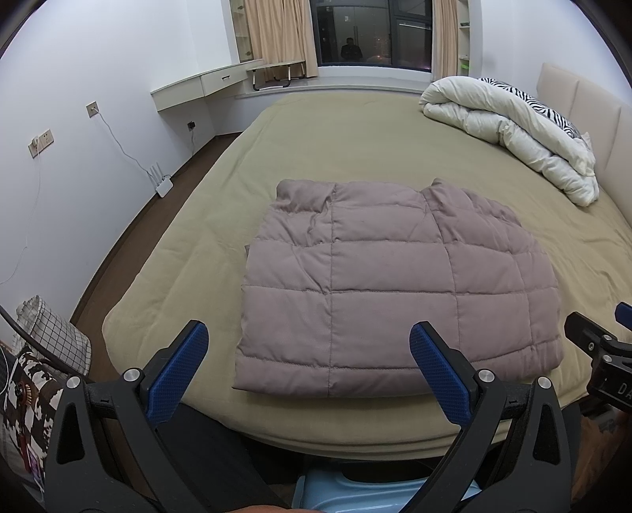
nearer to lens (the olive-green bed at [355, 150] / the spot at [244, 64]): the olive-green bed at [355, 150]
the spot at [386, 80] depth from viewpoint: 208 cm
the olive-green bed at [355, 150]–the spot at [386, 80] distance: 221 cm
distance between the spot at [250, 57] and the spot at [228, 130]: 105 cm
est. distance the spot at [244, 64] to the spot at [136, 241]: 193 cm
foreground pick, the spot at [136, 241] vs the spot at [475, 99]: the spot at [475, 99]
